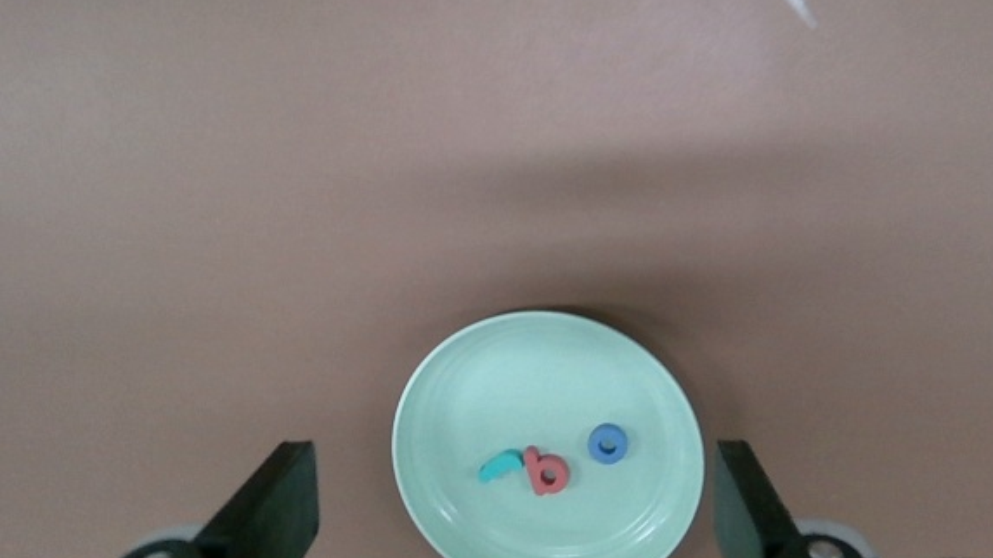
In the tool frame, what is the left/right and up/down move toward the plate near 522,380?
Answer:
Left: 1.4 cm / down: 7.8 cm.
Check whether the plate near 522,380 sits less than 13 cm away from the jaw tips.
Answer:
No.
